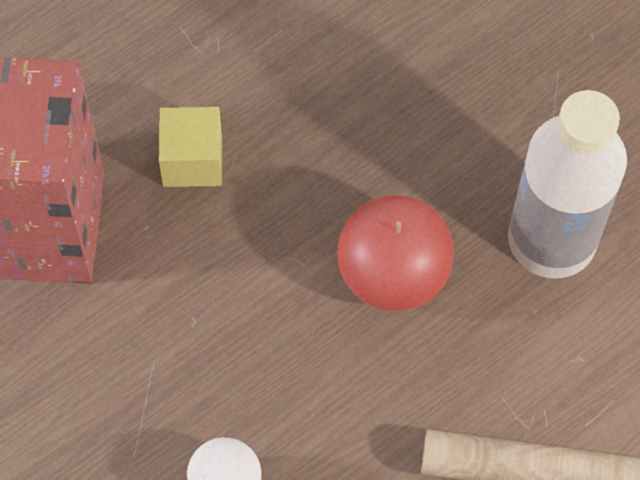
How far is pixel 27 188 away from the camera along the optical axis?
92.9cm

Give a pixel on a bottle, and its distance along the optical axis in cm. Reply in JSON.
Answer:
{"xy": [568, 187], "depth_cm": 94.7}

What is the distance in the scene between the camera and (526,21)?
3.667 feet

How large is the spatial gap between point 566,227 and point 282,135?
195mm

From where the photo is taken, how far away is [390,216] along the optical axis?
0.998m

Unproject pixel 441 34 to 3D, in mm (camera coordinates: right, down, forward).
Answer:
(75, -126, 1113)

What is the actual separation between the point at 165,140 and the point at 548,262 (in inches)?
9.08

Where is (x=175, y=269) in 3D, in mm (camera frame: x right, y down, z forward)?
(-84, 17, 1048)

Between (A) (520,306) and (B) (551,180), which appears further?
(A) (520,306)

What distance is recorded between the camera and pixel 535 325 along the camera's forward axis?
3.399ft

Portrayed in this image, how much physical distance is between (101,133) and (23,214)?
13.7 cm

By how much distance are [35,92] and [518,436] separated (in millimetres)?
326

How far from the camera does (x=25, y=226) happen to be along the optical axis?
974 millimetres

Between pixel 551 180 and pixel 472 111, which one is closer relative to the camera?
pixel 551 180

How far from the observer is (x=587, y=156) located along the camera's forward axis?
93.2 cm

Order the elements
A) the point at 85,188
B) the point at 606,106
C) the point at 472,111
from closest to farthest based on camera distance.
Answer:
the point at 606,106 < the point at 85,188 < the point at 472,111

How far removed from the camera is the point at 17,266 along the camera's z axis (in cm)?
102.6

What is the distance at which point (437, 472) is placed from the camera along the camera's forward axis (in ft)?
3.225
